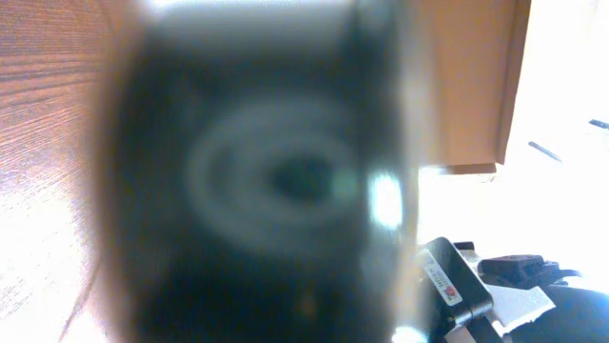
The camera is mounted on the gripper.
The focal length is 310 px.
Query: Give me the depth of the point at <442, 60>. Give it in mm.
Result: 861 millimetres
Query: What depth does the camera see the point at <475, 310> at (mm)?
Result: 143 millimetres
Query: Does the point at <20, 49> or the point at <500, 188> sit farther from the camera?
Result: The point at <500, 188>
Query: Of the point at <553, 123> and the point at <59, 59>, which has the smaller depth?
Result: The point at <59, 59>
Query: Is the point at <28, 171> at less than 100 millimetres from the camera?
Result: Nope
Query: distance from the point at <553, 123> to the point at <500, 188> (mm)?
Result: 696 millimetres
